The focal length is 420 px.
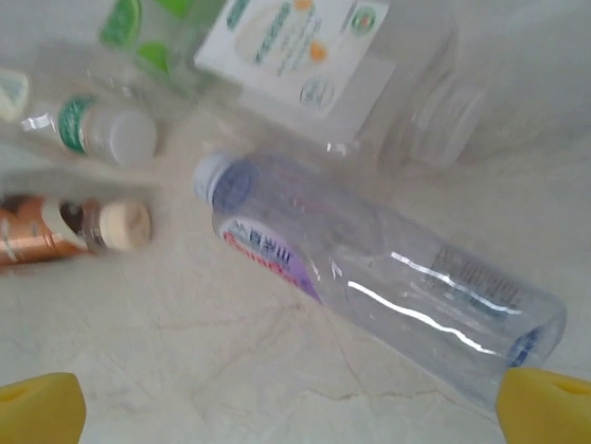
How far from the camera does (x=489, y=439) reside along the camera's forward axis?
191 millimetres

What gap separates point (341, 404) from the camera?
0.711ft

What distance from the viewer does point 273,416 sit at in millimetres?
228

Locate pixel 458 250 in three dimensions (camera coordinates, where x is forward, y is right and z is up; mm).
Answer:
(210, 81, -14)

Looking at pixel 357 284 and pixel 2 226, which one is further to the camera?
pixel 2 226

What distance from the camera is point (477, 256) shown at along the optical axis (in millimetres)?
207

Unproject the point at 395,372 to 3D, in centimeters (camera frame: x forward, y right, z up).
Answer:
(21.1, 5.1, -7.7)

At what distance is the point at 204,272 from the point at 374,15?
170mm

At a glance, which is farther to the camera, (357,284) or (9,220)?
(9,220)

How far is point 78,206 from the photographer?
0.26 m

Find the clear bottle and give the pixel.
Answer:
[372,261]

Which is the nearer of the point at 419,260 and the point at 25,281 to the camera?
the point at 419,260

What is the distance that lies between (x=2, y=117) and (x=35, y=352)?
0.551 ft

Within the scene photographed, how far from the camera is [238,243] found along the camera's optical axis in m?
0.20

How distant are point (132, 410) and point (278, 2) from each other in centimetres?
25.6

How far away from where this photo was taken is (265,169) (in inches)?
8.51

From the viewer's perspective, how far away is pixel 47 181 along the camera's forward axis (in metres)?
0.32

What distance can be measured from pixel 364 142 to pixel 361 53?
56mm
